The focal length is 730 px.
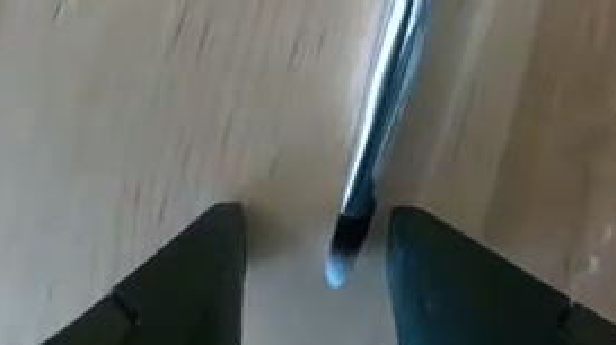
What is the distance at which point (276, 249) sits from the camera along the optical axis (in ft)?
0.333

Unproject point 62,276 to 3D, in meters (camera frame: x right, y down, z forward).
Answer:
(-0.034, 0.014, 0.099)

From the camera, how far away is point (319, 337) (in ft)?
0.347

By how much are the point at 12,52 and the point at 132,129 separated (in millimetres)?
18

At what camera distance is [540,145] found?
10.1 centimetres

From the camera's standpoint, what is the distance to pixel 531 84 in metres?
0.098

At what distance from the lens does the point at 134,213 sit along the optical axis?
9.8 cm

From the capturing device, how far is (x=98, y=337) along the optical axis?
0.066 meters

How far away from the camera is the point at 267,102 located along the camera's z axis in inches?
3.76

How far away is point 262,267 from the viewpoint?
4.02 inches

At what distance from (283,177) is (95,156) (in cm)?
2.5

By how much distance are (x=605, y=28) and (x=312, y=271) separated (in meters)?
0.051

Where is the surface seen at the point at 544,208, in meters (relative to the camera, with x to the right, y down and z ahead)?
(0.032, 0.005, 0.103)

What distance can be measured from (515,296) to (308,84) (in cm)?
3.7

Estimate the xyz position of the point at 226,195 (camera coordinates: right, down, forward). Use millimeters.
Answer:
(-11, 3, 98)

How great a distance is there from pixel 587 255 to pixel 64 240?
2.86 inches

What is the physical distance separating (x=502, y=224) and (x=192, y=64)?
0.048m

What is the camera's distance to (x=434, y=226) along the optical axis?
9.8 cm
